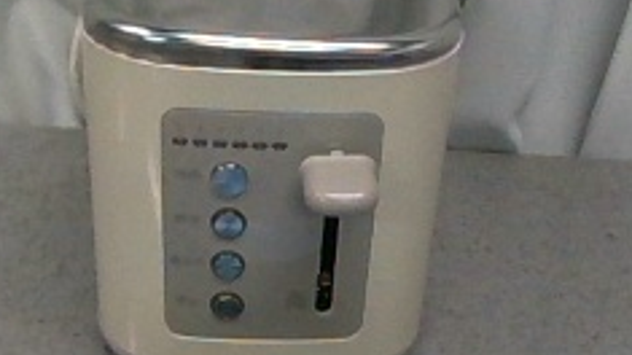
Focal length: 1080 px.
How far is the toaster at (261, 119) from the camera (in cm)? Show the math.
Physical size ≈ 14.3 cm
Opposite edges: (85, 117), (448, 123)
Size in pixels = √((448 - 85)² + (123 - 117)²) = 363 px
Distance = focal length × physical size / size in pixels = 1080 × 14.3 / 363 = 42.5 cm
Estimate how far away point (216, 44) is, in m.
0.39
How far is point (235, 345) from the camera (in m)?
0.47
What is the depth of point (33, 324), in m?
0.53
